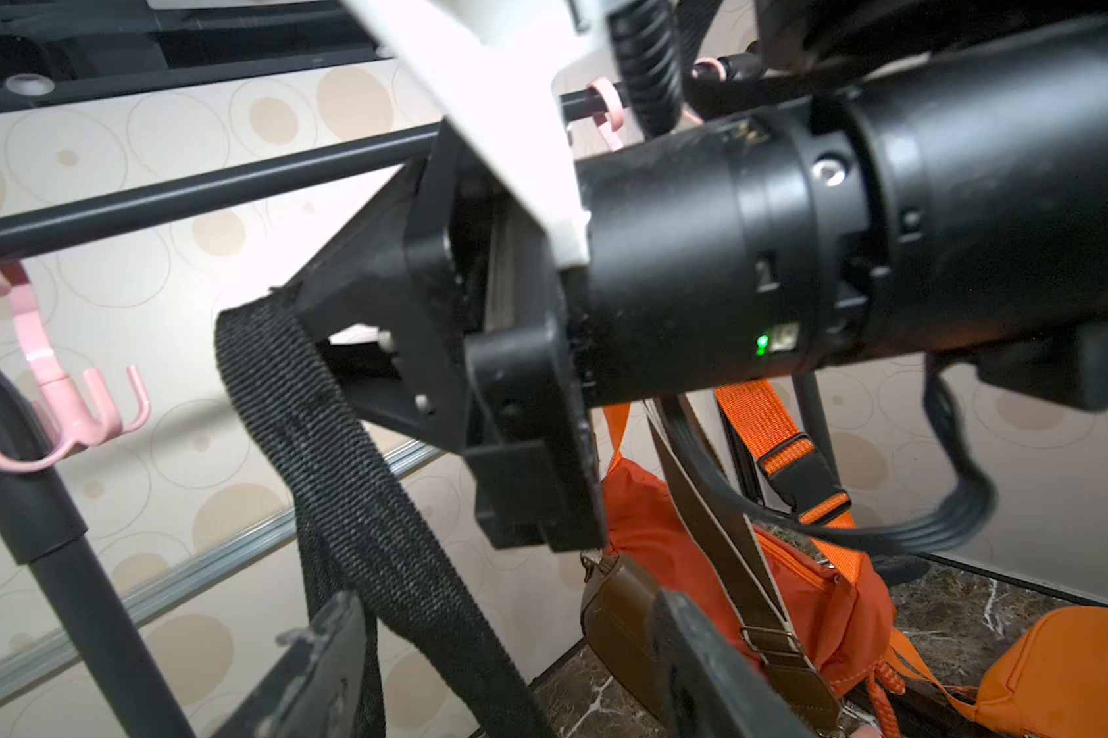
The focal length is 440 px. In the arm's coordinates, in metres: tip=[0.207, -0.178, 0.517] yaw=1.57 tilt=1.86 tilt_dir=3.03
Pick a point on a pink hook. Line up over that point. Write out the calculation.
Pink hook: at (83, 429)
Spot straight below the gripper: (510, 611)
Error right in the image ≈ -0.191 m
Error up in the image ≈ 0.116 m
Image right, in the arm's axes = (cos(yaw), sin(yaw)) = (cos(1.57), sin(1.57)) = (0.001, 1.000)
Image up, in the arm's axes = (-sin(yaw), cos(yaw)) = (-1.000, 0.001)
Move = error right * image right + error up * image up = -0.191 * (0.001, 1.000) + 0.116 * (-1.000, 0.001) = (-0.116, -0.191) m
Goal = tip + move = (0.207, -0.178) + (-0.116, -0.191) = (0.091, -0.369) m
Distance to move = sqrt((-0.116)^2 + (-0.191)^2) = 0.223 m
Lined up to begin with (within 0.02 m)? 0.223 >= 0.02, so no
